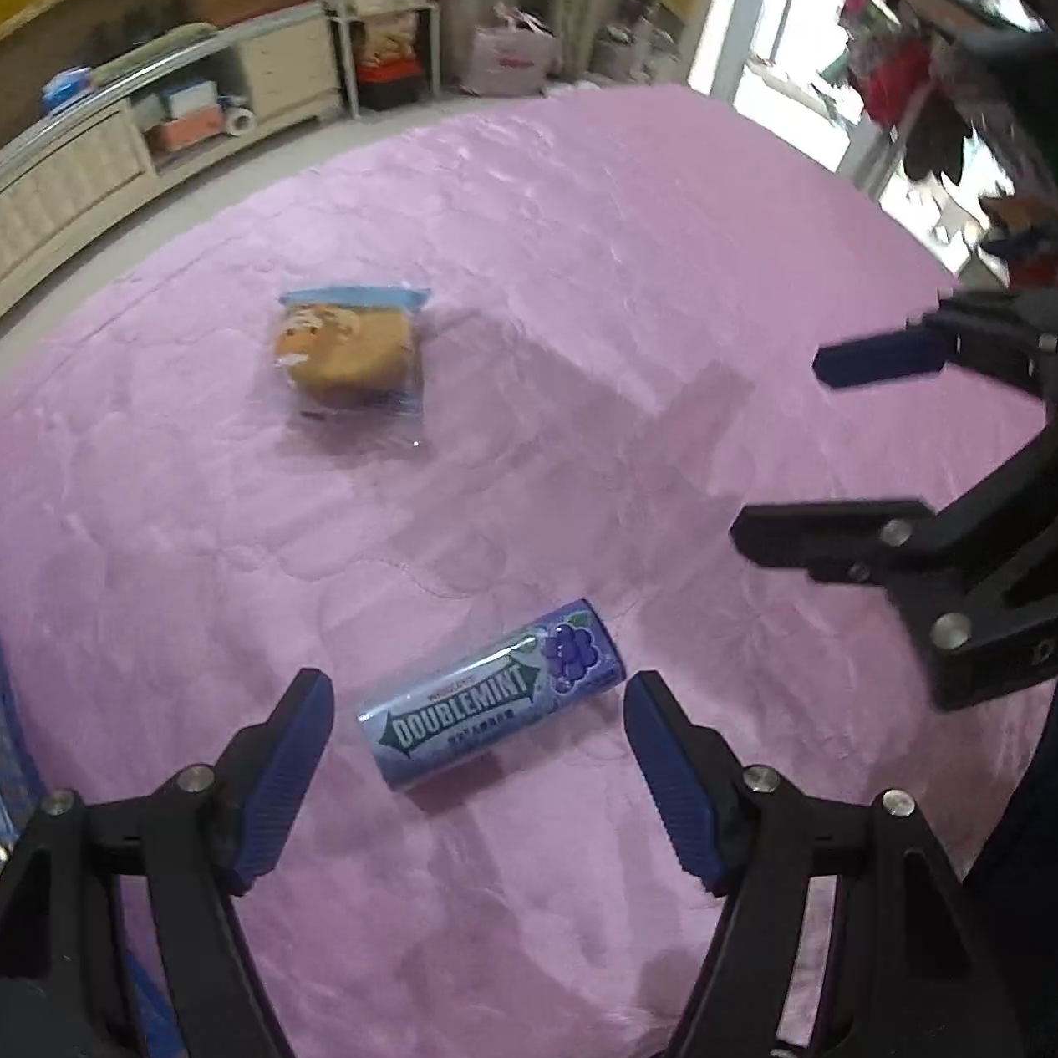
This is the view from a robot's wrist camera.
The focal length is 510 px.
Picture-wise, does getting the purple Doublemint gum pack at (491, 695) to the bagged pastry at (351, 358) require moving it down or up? Up
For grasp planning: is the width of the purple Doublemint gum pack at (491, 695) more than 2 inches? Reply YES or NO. NO
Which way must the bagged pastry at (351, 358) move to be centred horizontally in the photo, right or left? Right
